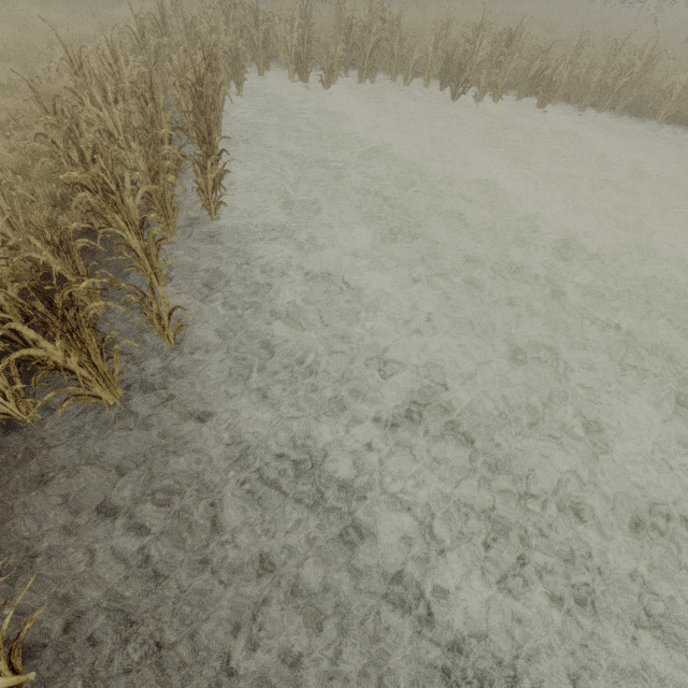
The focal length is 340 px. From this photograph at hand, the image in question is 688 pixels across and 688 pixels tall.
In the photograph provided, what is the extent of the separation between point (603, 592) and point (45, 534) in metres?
5.44

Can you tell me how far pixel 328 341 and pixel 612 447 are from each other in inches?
158

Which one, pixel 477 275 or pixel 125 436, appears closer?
pixel 125 436

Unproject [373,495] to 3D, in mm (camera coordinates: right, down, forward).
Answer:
(324, 1657, 3773)

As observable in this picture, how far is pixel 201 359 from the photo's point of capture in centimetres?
456

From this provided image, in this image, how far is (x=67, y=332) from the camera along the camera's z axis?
3074 millimetres

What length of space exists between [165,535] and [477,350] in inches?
180

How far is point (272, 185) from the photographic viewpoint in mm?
7445

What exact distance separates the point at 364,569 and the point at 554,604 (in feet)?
6.14

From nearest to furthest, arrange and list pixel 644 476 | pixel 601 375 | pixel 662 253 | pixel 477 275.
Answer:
pixel 644 476 < pixel 601 375 < pixel 477 275 < pixel 662 253

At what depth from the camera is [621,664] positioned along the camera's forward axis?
3.12 metres

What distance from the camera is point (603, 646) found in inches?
125

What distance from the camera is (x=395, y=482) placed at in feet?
12.7

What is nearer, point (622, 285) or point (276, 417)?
point (276, 417)

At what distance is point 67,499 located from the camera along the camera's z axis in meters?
3.39

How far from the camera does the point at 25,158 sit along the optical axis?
6.10 m

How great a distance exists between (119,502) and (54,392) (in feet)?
4.06

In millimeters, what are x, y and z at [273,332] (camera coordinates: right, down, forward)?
(-1020, -164, 4984)

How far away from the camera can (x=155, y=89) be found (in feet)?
27.4

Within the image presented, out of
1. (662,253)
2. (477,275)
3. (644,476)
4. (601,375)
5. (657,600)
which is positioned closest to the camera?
(657,600)

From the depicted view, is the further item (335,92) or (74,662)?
(335,92)

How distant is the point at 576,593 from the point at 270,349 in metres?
4.33

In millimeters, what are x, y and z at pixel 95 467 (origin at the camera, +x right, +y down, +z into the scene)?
(-2604, 1288, 3600)
